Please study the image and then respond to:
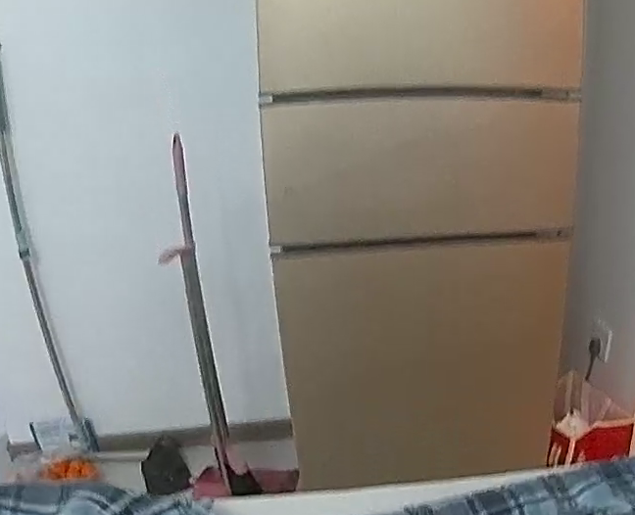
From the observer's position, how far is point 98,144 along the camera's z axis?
141.9 centimetres

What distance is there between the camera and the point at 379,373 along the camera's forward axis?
1.060 meters

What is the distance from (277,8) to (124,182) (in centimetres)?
73.2

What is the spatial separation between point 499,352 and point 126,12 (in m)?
1.148

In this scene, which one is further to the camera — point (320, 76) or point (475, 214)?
point (475, 214)

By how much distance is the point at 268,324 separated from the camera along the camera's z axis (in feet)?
5.161

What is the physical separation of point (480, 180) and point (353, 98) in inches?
9.71

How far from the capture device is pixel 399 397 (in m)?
1.075

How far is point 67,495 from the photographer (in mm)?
331

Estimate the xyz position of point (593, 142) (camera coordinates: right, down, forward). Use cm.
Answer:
(67.0, -31.2, 138.3)

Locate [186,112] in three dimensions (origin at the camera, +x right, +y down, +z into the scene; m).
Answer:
(-0.320, -0.355, 1.406)

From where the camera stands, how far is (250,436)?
5.362ft

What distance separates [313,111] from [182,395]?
3.289 feet

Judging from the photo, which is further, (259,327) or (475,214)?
(259,327)

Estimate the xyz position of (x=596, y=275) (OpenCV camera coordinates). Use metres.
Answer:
(0.694, 0.029, 1.401)

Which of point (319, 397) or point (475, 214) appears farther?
point (319, 397)

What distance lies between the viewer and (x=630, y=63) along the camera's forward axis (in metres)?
1.172

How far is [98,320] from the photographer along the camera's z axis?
5.103ft

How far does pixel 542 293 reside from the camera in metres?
1.017

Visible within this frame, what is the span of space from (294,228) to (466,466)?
1.936ft

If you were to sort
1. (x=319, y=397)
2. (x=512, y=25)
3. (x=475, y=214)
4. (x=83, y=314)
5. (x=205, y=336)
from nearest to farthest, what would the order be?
(x=512, y=25)
(x=475, y=214)
(x=319, y=397)
(x=205, y=336)
(x=83, y=314)

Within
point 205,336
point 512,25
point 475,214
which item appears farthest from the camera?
point 205,336

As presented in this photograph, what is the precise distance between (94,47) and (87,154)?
0.265 metres
